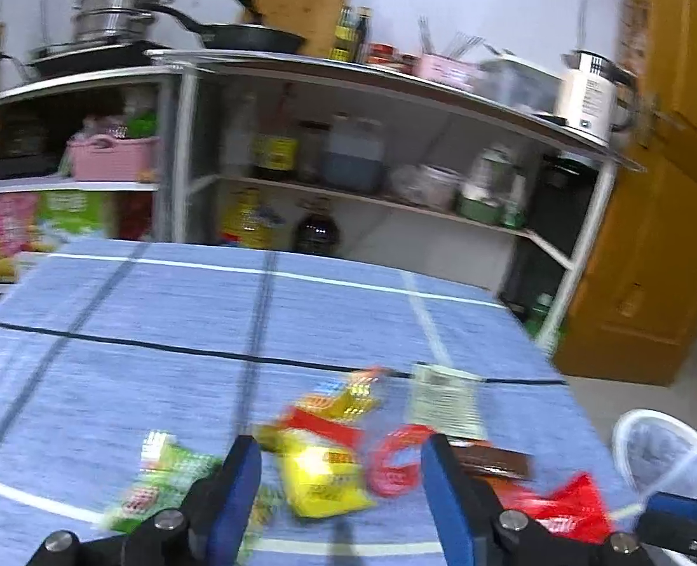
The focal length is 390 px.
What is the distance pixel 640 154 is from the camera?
0.848 m

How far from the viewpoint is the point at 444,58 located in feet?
2.905

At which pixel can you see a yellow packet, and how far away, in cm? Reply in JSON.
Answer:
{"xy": [323, 478], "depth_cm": 17.3}

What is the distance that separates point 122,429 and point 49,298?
0.201 m

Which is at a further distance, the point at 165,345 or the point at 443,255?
the point at 443,255

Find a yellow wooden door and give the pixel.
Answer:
(688, 191)

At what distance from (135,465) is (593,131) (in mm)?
1019

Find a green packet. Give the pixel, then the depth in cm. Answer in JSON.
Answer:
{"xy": [161, 478], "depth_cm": 14.7}

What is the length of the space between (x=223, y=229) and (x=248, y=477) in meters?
1.158

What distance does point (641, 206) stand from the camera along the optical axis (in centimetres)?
91.8

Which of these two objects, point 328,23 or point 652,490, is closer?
point 652,490

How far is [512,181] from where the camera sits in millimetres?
1100

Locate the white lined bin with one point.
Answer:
(675, 465)

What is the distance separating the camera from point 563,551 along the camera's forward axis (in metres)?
0.060

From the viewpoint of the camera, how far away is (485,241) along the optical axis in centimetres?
134.4

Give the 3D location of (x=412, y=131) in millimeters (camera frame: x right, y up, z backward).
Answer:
(203, 492, -1187)

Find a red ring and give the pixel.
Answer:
(396, 465)

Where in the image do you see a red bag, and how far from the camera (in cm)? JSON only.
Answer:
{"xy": [567, 509], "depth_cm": 17.9}

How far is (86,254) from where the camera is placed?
393mm

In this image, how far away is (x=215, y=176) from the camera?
1033 millimetres

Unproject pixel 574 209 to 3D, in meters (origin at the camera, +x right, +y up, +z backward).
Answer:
(0.701, 0.252, -1.068)

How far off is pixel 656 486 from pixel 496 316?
32.4 centimetres

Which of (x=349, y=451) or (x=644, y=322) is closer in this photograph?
(x=349, y=451)
